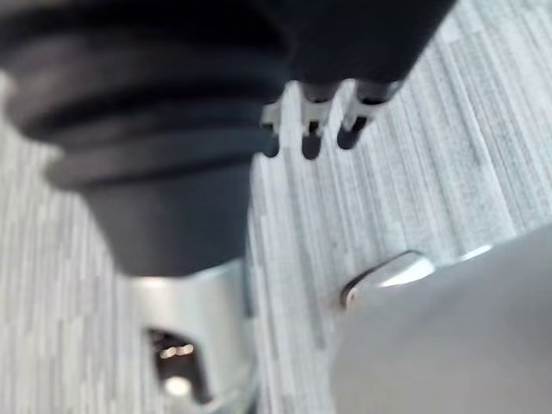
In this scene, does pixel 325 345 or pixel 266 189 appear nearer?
pixel 325 345

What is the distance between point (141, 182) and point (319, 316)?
1.926 feet

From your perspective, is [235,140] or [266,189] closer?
[235,140]

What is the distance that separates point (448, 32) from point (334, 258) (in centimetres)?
55.0

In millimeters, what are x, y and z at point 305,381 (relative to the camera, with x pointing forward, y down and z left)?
(572, 366, -84)

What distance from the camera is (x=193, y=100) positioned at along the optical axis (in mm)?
65

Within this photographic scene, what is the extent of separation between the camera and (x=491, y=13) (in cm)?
51.9

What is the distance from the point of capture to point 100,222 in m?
0.09

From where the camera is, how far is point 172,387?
0.09 meters

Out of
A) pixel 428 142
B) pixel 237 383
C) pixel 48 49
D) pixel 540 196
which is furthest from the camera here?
pixel 428 142

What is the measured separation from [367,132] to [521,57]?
30.2 cm

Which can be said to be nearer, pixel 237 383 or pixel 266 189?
pixel 237 383

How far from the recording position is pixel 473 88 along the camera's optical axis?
514 mm

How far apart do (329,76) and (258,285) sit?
0.63m

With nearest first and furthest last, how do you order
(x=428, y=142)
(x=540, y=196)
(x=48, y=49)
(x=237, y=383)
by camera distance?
1. (x=48, y=49)
2. (x=237, y=383)
3. (x=540, y=196)
4. (x=428, y=142)

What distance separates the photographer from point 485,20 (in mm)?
523

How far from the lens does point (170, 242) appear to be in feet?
0.30

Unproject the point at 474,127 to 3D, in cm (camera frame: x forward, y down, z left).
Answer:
(50.2, -17.3, -40.3)

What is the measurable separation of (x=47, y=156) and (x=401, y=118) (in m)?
1.72

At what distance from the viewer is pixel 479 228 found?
1.545 ft

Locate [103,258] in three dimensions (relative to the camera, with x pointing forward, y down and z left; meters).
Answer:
(0.997, 0.162, 0.631)

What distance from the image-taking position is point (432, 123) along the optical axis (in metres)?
0.54

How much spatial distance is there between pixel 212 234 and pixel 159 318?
0.03m
